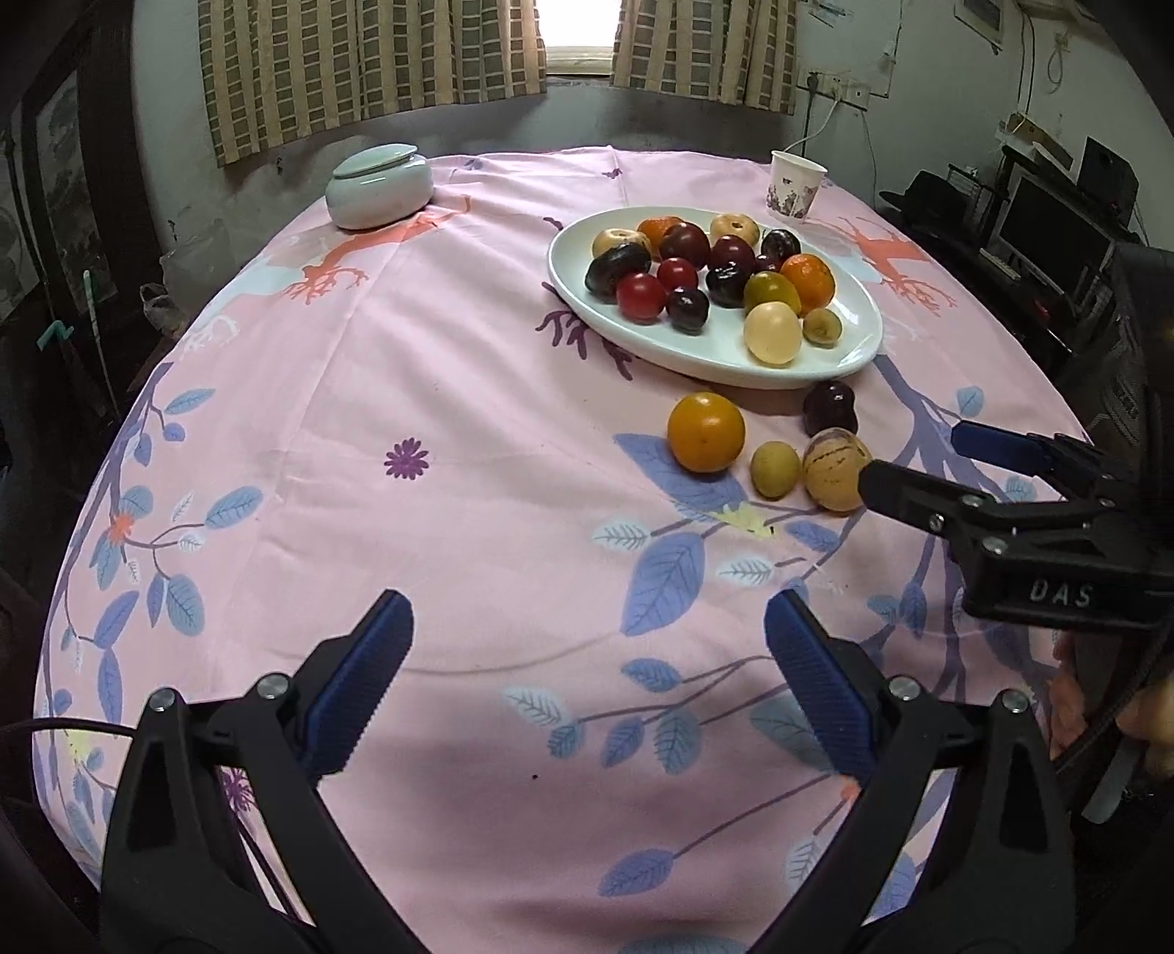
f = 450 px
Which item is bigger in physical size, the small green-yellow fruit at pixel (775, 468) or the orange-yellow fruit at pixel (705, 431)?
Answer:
The orange-yellow fruit.
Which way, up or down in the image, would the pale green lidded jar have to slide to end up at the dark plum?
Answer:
Down.
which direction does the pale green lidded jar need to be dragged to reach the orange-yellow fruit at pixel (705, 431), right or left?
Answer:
Right.
